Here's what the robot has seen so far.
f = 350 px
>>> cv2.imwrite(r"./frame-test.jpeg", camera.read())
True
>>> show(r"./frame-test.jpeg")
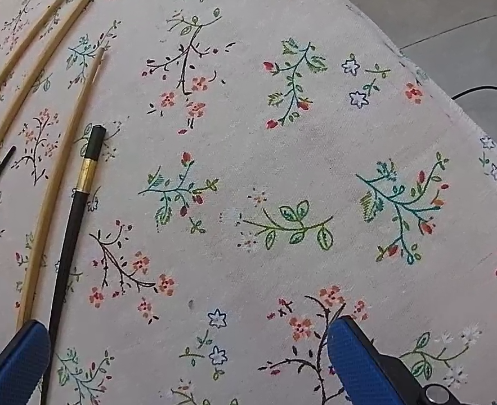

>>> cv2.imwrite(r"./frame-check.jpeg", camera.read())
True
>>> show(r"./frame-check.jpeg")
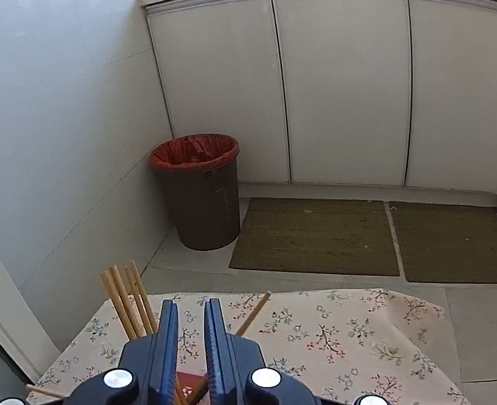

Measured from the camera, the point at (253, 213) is 48 in away.
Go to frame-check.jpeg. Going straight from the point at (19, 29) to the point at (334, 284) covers 37 in.
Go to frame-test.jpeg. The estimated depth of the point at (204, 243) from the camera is 7 in.
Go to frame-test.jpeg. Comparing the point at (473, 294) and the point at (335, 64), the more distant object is the point at (335, 64).
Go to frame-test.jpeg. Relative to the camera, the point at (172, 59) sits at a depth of 8 in.
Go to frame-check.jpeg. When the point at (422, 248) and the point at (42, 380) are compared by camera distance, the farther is the point at (422, 248).
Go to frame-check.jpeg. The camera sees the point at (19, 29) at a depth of 19 in.
